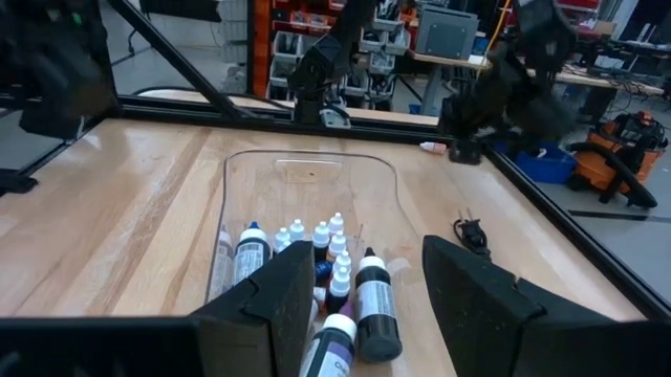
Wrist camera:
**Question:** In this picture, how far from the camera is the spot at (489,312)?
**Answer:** Approximately 2.7 inches.

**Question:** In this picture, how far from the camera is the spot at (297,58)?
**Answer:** Approximately 80.1 inches.

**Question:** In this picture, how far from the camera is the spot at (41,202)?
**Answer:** Approximately 14.9 inches.

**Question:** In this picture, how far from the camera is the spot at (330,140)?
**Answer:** Approximately 25.0 inches.

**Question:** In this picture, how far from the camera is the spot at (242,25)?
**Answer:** Approximately 92.2 inches.

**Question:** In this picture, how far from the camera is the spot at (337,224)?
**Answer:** Approximately 13.9 inches.

